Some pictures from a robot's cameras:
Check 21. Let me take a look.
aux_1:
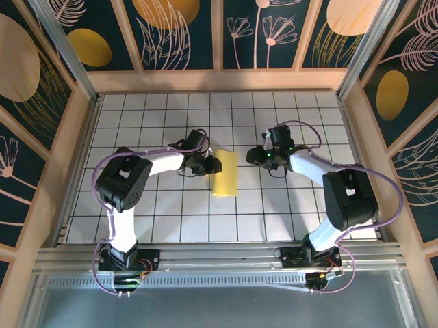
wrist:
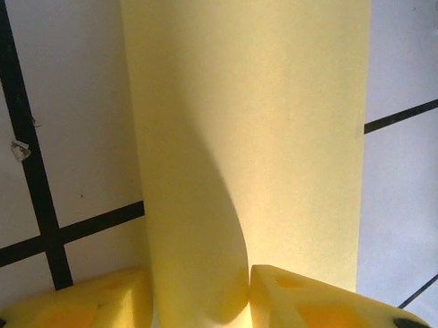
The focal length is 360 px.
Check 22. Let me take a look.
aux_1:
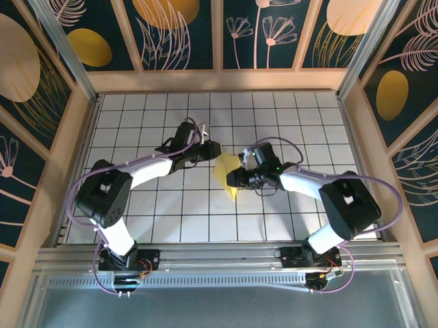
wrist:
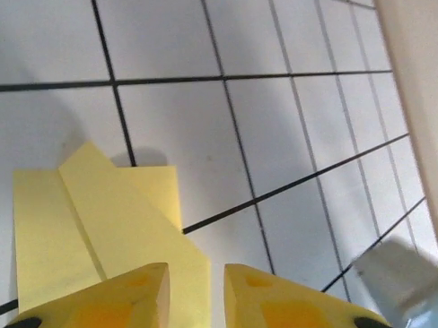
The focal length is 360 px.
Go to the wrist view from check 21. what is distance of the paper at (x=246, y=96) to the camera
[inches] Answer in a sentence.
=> From the lens, the paper at (x=246, y=96) is about 3.5 in away.
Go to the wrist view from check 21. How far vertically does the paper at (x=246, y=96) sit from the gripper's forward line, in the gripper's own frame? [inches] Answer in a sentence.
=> Viewed through the wrist-mounted camera, the paper at (x=246, y=96) is displaced vertically from the gripper's boresight by 1.8 in up.
